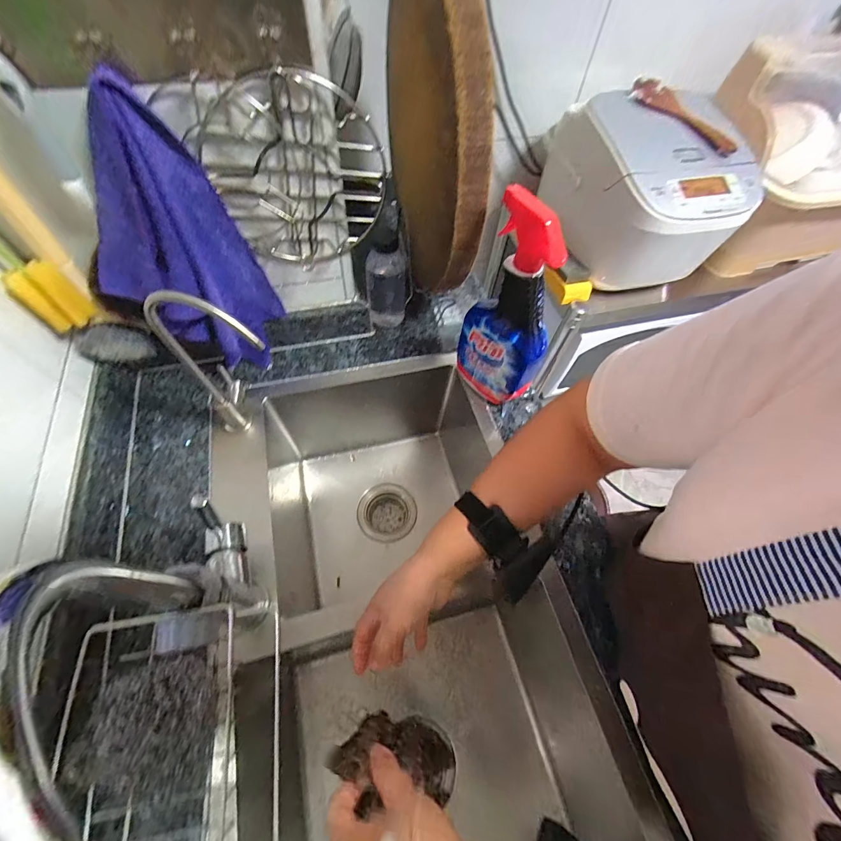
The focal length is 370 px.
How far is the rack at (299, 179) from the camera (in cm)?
42.9
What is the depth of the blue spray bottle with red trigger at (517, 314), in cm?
48.8
